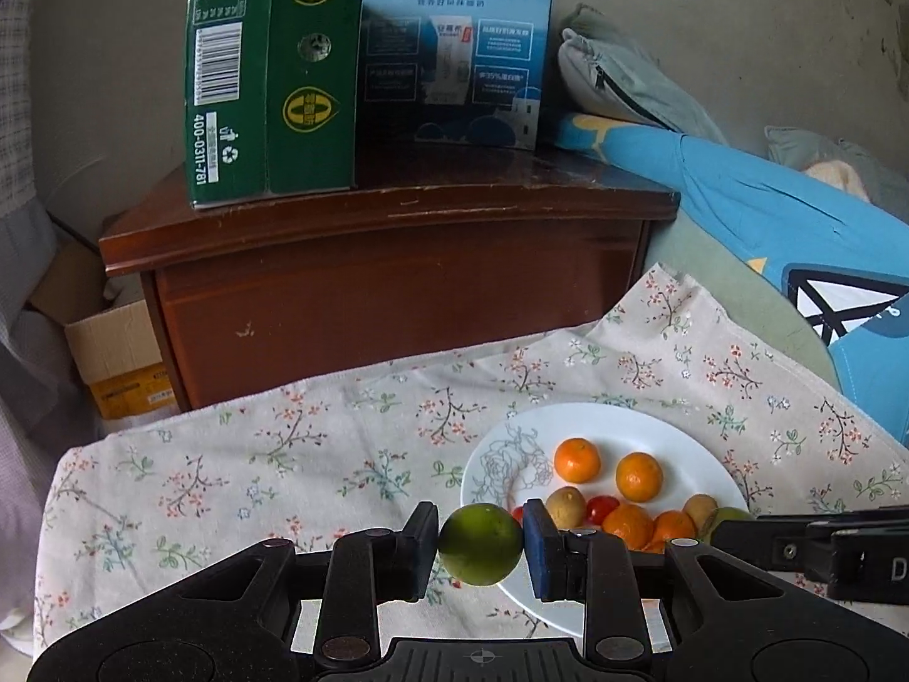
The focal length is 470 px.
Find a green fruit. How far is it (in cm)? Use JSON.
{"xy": [481, 541], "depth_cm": 14.0}
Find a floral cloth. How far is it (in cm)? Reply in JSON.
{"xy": [307, 462], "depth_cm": 31.2}
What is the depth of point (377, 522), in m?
0.282
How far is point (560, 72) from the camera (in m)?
0.476
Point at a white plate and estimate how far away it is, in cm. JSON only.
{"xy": [509, 468], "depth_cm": 31.8}
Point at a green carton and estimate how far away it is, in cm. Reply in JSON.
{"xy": [272, 35], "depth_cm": 19.7}
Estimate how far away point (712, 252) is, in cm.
38.6
